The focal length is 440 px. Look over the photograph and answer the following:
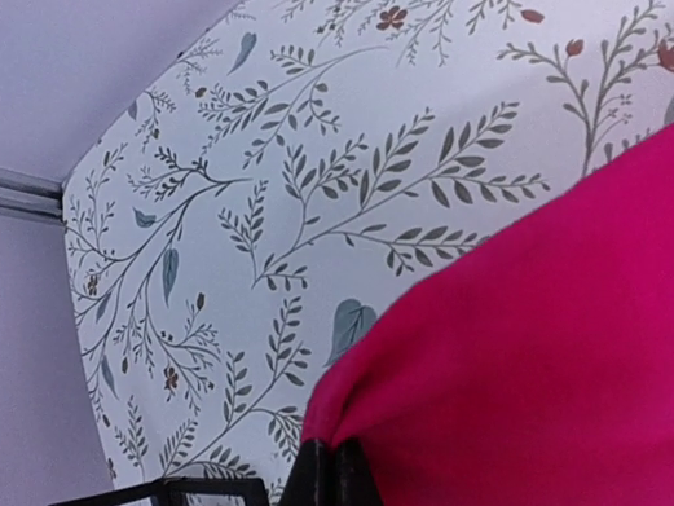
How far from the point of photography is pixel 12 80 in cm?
23.5

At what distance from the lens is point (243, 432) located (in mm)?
202

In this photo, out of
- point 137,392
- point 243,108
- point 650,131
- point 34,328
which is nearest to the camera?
point 650,131

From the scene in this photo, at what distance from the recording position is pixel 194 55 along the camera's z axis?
0.837ft

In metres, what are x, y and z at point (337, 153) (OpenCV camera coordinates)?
(0.000, -0.044, 0.193)

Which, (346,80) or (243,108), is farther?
(243,108)

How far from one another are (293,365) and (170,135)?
0.162m

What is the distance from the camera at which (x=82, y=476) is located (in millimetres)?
281

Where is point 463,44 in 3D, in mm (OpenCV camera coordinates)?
(54, -87, 167)

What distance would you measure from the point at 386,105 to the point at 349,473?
0.493 feet

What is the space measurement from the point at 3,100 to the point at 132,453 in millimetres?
266

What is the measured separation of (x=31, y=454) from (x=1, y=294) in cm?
13.4

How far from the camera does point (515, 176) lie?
6.02 inches

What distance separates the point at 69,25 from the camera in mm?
221

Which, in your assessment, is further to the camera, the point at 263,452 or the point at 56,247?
the point at 56,247

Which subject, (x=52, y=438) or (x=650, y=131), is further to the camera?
(x=52, y=438)

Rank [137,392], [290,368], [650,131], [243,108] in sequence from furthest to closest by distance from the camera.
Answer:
[137,392]
[243,108]
[290,368]
[650,131]

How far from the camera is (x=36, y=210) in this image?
0.346 m

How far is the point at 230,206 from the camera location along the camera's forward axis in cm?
22.1

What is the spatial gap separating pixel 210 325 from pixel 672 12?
25.8cm

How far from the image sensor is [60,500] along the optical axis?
255 millimetres

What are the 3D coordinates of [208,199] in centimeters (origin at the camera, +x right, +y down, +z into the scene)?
(-6.9, -2.8, 23.0)

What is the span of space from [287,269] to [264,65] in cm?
11.3
